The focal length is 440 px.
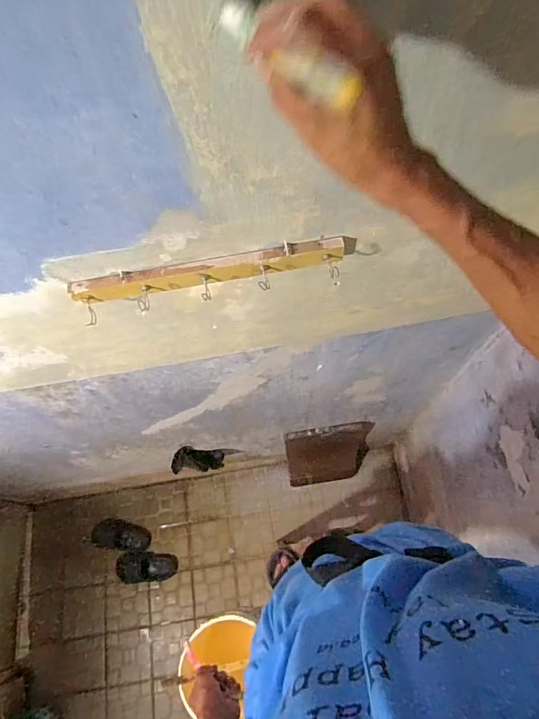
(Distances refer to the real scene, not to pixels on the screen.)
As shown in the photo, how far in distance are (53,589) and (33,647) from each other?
24.5cm

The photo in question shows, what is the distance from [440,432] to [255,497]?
40.70 inches

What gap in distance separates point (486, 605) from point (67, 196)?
21.32 inches

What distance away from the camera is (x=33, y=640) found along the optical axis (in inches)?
79.62

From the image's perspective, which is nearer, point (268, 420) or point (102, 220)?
point (102, 220)

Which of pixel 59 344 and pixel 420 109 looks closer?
pixel 420 109

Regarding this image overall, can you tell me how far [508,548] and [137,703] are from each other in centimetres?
175.8

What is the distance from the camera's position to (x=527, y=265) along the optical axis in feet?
1.03

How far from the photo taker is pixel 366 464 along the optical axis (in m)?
2.12

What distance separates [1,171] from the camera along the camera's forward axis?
454mm

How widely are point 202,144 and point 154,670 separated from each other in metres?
2.27

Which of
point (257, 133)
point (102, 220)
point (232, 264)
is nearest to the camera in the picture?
point (257, 133)

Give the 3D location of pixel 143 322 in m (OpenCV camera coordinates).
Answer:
(-0.225, -0.066, 0.791)

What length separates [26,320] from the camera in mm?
717

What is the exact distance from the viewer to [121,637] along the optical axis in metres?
2.04

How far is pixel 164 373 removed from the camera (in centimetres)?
101.1

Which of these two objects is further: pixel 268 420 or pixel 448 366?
pixel 268 420

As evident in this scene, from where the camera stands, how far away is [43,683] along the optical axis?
1.97 meters

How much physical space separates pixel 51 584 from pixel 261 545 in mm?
1001

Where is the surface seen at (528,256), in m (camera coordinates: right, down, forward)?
(0.184, -0.073, 0.314)

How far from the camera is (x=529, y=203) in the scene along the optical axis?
2.083ft

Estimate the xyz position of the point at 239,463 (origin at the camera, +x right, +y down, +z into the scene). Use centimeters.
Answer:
(-13.7, 47.9, 203.8)

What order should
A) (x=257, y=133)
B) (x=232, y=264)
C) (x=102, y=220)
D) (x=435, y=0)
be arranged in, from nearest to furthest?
(x=435, y=0) < (x=257, y=133) < (x=102, y=220) < (x=232, y=264)
